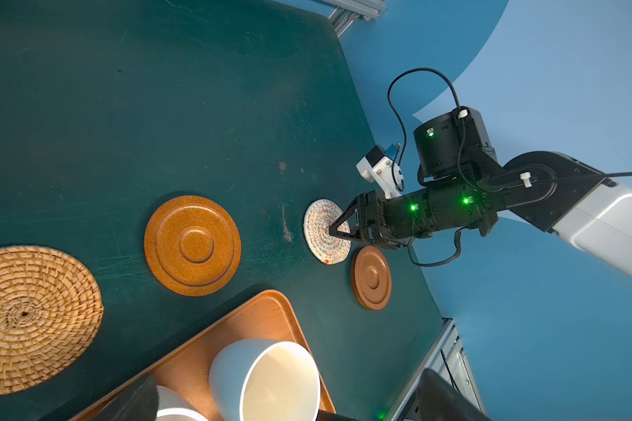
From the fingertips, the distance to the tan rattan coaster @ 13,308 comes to 9.6 inches.
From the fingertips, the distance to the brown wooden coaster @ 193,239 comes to 9.2 inches.
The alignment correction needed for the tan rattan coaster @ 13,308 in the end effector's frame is 8.5 inches left and 2.1 inches down.
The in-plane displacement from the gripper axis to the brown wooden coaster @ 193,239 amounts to 4.1 inches left and 2.1 inches down.
